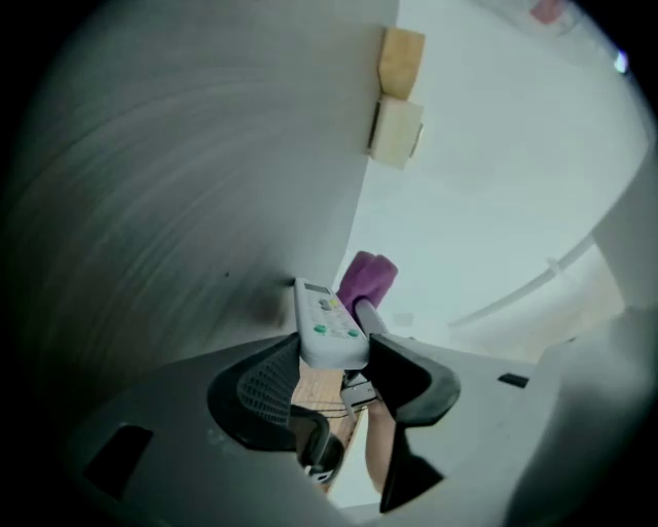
> Which has the larger depth value, point column 290, row 140 or point column 331, row 229? Tell me briefly.
Point column 331, row 229, by depth.
> What's the camera-distance offset of point column 369, row 302 beyond point column 215, row 281? Tell me briefly.
The gap is 12.1 cm.
> What's the distance from my viewpoint to point column 266, row 146? Tell me briefly.
Looks like 7.3 cm.
> Between point column 331, row 229 and point column 353, row 365, what's the distance? Tell me briefly.
roughly 30.2 cm
> Report the point-to-point distance between point column 266, row 146 and point column 290, row 140. Tell me briefly.
They're about 2.6 cm apart.
> So how far away from us is point column 451, row 153 in this picture? Tell me briefly.
Somewhere near 42.0 cm.
> how far away is point column 369, row 302 from point column 451, row 153
Tell me briefly.
About 64.0 cm, straight-line.
> 4.4 cm — is point column 353, row 365 closer than that to the camera? Reply YES or NO.
NO
